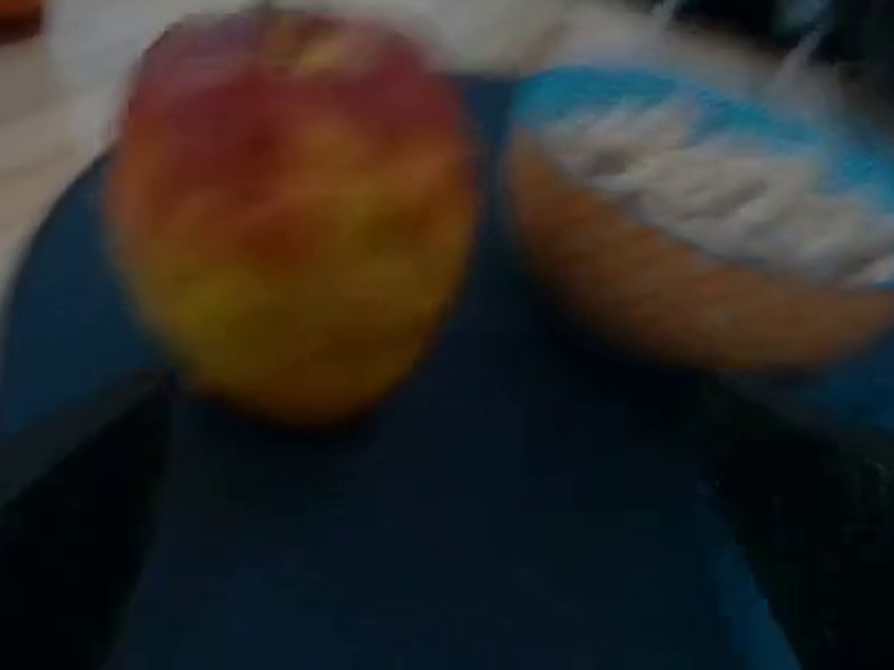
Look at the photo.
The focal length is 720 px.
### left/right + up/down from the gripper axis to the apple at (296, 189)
left 2.4 cm / up 2.8 cm

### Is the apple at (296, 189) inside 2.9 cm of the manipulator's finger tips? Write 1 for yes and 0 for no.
0

